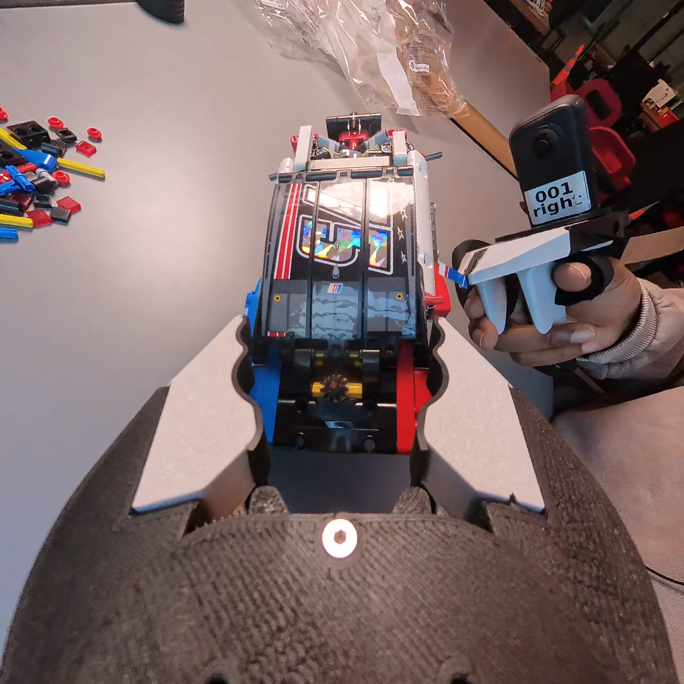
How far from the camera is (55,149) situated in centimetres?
18.0

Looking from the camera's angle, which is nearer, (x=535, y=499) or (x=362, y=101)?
(x=535, y=499)

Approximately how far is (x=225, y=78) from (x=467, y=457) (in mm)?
398

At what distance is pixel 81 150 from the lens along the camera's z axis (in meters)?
0.19

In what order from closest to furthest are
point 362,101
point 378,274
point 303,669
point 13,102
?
point 303,669 < point 378,274 < point 13,102 < point 362,101

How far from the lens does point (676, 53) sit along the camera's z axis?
142.00 inches

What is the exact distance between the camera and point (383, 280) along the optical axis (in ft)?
0.42

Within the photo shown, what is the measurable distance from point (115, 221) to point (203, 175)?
8.0cm

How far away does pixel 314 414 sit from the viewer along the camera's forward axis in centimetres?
13.2

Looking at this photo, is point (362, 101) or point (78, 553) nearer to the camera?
point (78, 553)

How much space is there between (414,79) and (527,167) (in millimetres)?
339

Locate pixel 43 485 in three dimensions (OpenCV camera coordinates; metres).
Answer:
(-0.129, 0.062, 0.125)

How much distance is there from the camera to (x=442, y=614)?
4.2 centimetres

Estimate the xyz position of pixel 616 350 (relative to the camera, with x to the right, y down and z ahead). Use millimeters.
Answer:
(237, 7, 247)

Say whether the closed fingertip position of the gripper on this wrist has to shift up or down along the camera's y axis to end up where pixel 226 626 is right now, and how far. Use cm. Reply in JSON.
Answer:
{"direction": "down", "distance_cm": 5.5}

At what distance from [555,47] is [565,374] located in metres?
6.05

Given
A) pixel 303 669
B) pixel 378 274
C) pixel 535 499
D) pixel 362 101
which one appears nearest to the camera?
pixel 303 669

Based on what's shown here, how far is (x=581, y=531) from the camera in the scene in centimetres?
5.5

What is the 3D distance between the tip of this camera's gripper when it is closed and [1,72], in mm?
283

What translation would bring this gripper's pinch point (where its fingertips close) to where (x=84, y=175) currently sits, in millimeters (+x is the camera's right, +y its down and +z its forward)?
(-169, -95, 35)

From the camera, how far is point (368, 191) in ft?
0.47

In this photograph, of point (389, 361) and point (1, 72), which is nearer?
point (389, 361)

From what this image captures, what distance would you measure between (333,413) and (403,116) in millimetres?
500

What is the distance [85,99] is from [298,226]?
220 mm

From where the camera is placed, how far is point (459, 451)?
0.07m

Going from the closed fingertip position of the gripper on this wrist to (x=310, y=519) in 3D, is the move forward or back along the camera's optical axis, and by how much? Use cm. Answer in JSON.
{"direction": "back", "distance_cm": 10.0}

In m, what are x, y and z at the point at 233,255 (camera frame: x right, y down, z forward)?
(-0.081, -0.064, 0.213)
